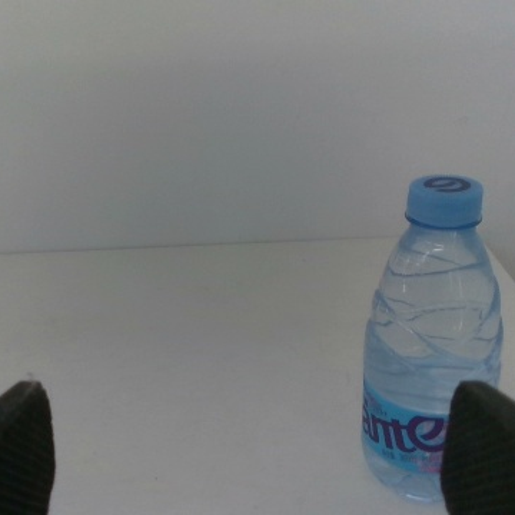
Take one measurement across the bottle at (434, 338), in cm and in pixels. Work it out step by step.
Physical size ≈ 6.2 cm
Edges: (365, 334), (500, 342)
Size in the image = sqrt((500 - 365)^2 + (342 - 334)^2) = 135 px
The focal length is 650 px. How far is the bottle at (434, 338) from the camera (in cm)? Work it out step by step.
Depth = focal length * physical size / size in the image = 650 * 6.2 / 135 = 29.9 cm
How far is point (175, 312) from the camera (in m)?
0.52
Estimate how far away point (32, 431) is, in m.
0.10
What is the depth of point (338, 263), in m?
0.60
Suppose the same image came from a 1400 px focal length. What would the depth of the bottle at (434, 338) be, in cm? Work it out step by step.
Depth = focal length * physical size / size in the image = 1400 * 6.2 / 135 = 64.3 cm
